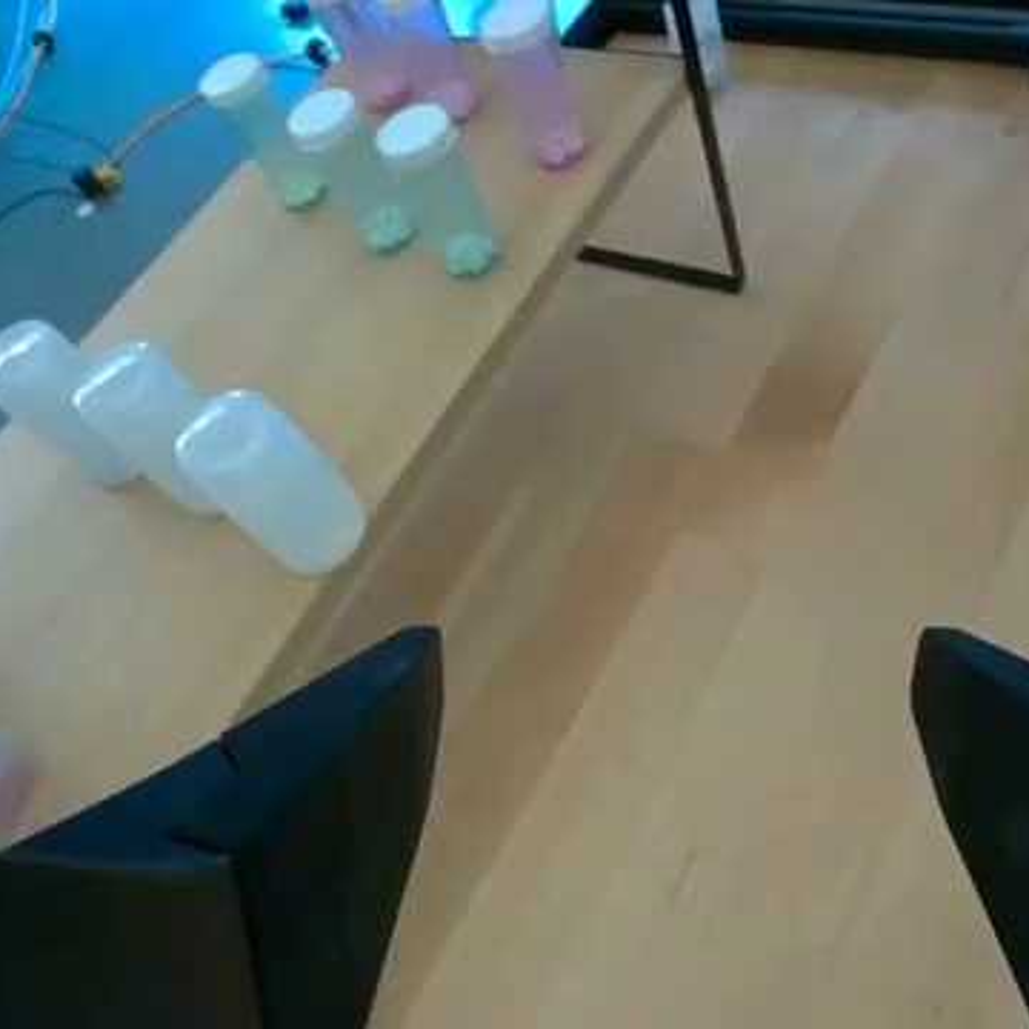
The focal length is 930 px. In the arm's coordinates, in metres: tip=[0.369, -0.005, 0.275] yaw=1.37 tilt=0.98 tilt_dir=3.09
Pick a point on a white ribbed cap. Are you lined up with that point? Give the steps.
White ribbed cap: at (235, 81)
Where the gripper would land if lowered vertically: (784, 1017)
Error right in the image ≈ -0.171 m
Error up in the image ≈ 0.311 m
Image right, in the arm's axes = (cos(yaw), sin(yaw)) = (cos(1.37), sin(1.37)) = (0.199, 0.980)
Image up, in the arm's axes = (-sin(yaw), cos(yaw)) = (-0.980, 0.199)
Move = error right · image right + error up · image up = -0.171 · (0.199, 0.980) + 0.311 · (-0.980, 0.199) = (-0.339, -0.106) m
Goal = tip + move = (0.369, -0.005) + (-0.339, -0.106) = (0.030, -0.111) m
Distance to move = √((-0.339)² + (-0.106)²) = 0.355 m
Lined up (within 0.02 m)? 0.355 ≥ 0.02, so no
